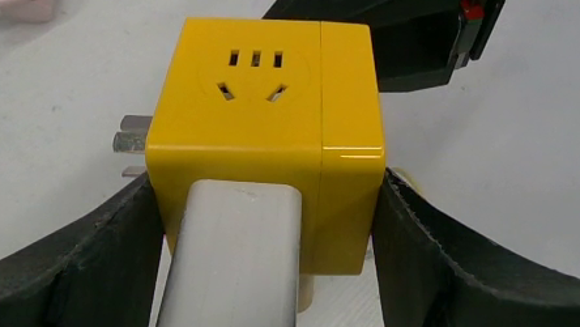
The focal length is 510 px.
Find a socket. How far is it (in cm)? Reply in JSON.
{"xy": [265, 115], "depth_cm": 12.7}
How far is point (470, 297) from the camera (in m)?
0.071
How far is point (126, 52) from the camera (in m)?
0.404
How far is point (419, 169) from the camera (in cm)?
41.2
